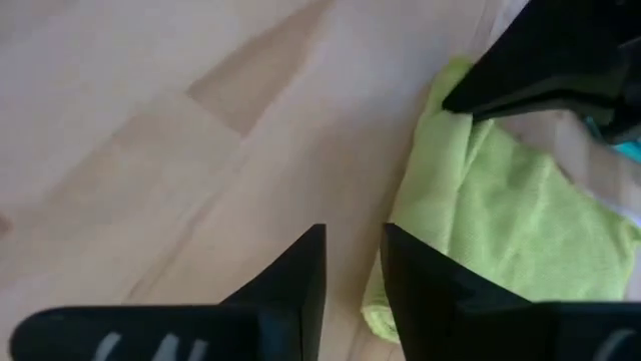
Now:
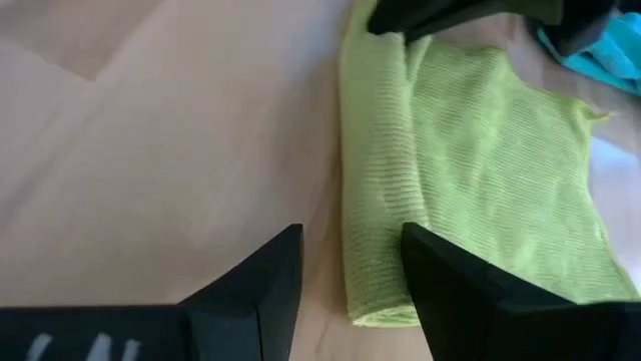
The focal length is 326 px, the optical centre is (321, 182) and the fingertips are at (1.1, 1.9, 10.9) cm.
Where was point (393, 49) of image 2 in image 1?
[460, 126]
